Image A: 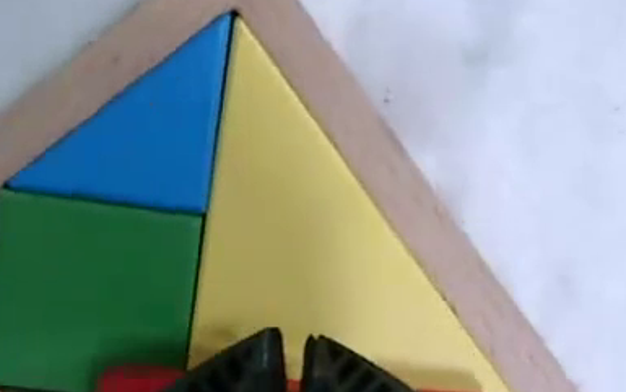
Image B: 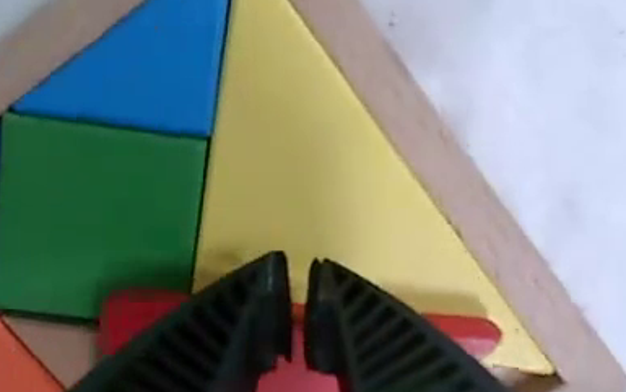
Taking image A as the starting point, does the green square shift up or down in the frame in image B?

up

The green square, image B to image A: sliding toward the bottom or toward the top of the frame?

toward the bottom

